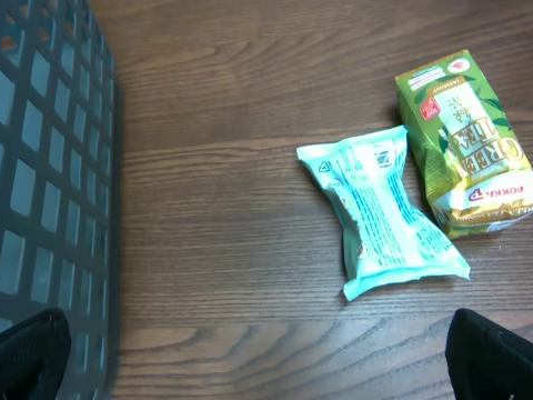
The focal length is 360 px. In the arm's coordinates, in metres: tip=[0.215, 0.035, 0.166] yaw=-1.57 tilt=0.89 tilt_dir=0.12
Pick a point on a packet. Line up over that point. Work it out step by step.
Packet: at (399, 250)
Spot straight below the gripper: (285, 351)
Error right in the picture ≈ 0.078 m
Error up in the picture ≈ 0.061 m
Picture right, in the arm's axes = (cos(yaw), sin(yaw)) = (cos(-1.57), sin(-1.57)) = (0.001, -1.000)
Picture up, in the arm's axes = (-sin(yaw), cos(yaw)) = (1.000, 0.001)
Move = error right · picture right + error up · picture up = 0.078 · (0.001, -1.000) + 0.061 · (1.000, 0.001) = (0.061, -0.078) m
Target = tip + move = (0.215, 0.035) + (0.061, -0.078) = (0.276, -0.043) m
Distance to move = √(0.061² + (-0.078)²) = 0.099 m
Lined up before moving (within 0.02 m)? 0.099 ≥ 0.02, so no
